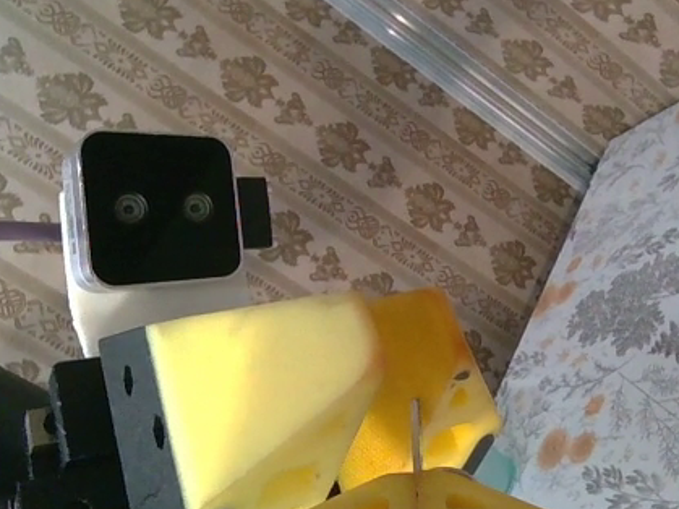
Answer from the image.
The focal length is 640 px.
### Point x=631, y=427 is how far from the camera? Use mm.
459 millimeters, roughly.

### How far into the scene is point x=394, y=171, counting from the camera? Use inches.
I'd estimate 31.8 inches.

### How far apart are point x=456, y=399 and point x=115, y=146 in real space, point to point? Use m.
It's about 0.115 meters.

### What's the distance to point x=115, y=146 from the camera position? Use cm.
17.5 centimeters, roughly.

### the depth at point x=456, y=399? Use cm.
Maybe 11.4 centimeters.

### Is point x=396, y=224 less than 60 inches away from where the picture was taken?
Yes

